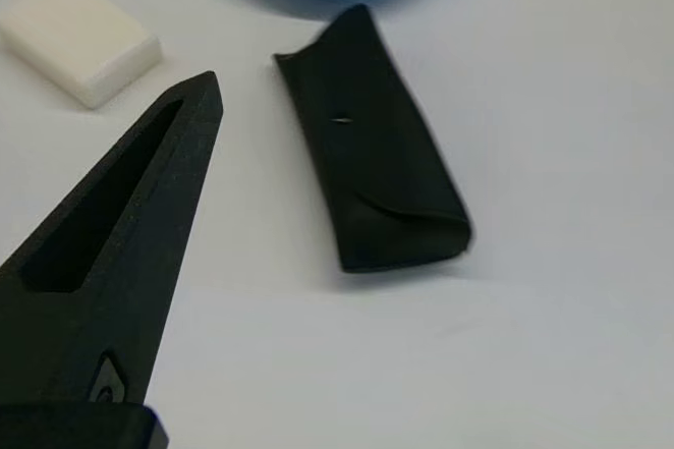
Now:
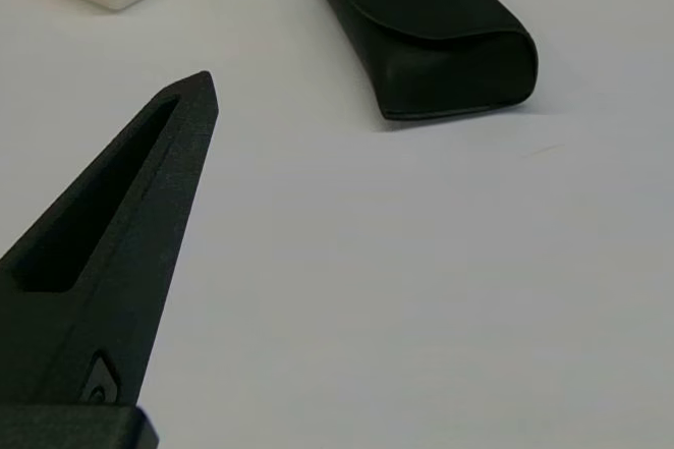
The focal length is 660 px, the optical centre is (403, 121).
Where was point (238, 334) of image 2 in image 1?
out of view
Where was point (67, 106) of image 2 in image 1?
hidden
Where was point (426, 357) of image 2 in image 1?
out of view
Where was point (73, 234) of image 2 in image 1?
on the gripper
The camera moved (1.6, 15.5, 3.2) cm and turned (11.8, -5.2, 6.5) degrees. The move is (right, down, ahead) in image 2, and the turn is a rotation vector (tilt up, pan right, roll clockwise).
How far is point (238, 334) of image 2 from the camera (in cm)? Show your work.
Match in image 1: out of view, so can't triangulate
Depth ≈ 21.0 cm
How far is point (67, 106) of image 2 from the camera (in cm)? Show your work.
Match in image 1: hidden, so can't triangulate
Depth ≈ 30.6 cm
